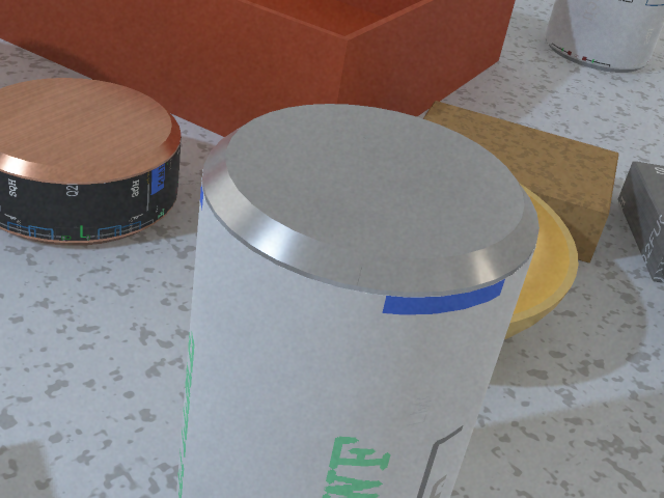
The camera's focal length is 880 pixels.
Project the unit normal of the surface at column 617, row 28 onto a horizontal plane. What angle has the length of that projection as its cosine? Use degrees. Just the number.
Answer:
0
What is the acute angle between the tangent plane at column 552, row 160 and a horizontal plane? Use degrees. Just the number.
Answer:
0
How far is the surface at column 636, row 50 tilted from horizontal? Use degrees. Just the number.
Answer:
90
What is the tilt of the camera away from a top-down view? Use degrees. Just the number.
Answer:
56
